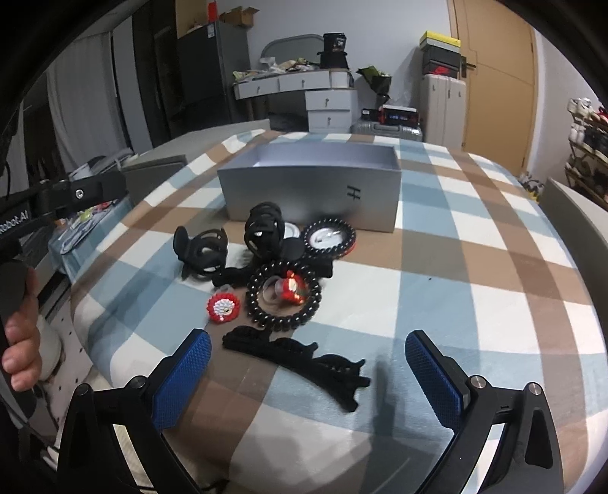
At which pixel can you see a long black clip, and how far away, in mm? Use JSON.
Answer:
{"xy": [300, 360], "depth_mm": 126}

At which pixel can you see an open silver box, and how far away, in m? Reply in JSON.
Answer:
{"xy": [312, 193], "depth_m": 0.213}

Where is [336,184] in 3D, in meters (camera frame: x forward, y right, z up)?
(0.201, 0.023, 0.070)

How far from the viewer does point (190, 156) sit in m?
0.43

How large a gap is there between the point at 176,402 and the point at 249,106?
222.5 centimetres

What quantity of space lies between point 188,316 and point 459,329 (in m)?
0.20

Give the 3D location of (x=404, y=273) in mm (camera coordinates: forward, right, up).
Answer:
(179, 77, -8)

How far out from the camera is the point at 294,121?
1.78 metres

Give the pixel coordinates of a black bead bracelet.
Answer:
[283, 296]

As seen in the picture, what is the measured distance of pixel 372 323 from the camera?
148 millimetres

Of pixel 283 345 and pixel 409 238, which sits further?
pixel 409 238

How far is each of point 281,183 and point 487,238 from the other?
23.0 cm

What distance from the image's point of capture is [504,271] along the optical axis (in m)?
0.17

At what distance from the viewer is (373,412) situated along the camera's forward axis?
0.10m

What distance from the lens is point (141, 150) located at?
2.16 m

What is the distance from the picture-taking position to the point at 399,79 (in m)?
1.44

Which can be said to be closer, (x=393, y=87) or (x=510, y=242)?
(x=510, y=242)

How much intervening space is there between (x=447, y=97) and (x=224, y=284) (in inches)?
68.26

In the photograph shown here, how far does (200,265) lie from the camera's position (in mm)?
176

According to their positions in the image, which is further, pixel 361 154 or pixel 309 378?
pixel 361 154
